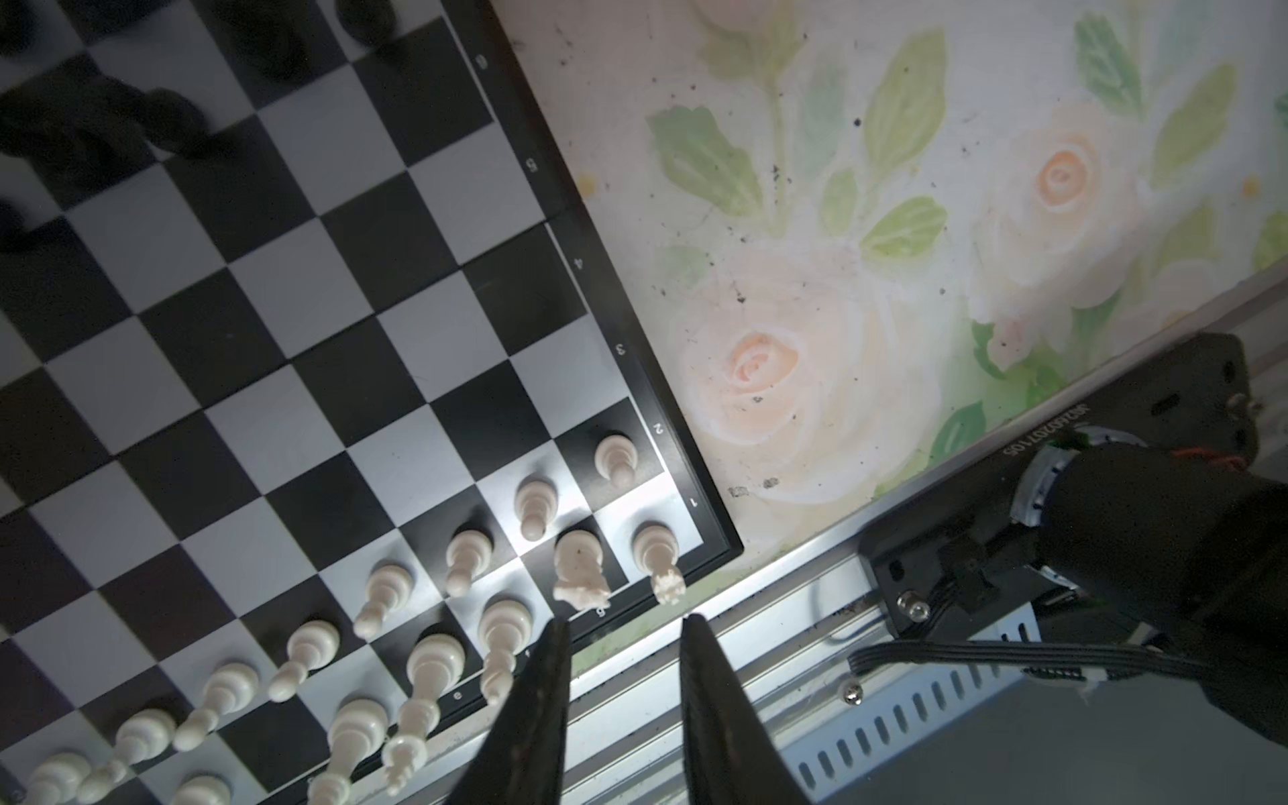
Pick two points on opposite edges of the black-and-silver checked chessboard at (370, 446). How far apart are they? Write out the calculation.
True span ≈ 21.2 cm
Endpoints: (370, 49), (370, 697)
Span in pixels = 697 − 49 = 648 px
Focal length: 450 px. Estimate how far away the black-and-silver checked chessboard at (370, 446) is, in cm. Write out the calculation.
Depth = focal length × true span / span in pixels = 450 × 21.2 / 648 = 14.7 cm
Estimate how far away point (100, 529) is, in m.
0.152
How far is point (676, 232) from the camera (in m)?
0.177
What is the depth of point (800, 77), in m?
0.173
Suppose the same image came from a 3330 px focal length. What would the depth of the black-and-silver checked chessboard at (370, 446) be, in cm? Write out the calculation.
Depth = focal length × true span / span in pixels = 3330 × 21.2 / 648 = 108.9 cm
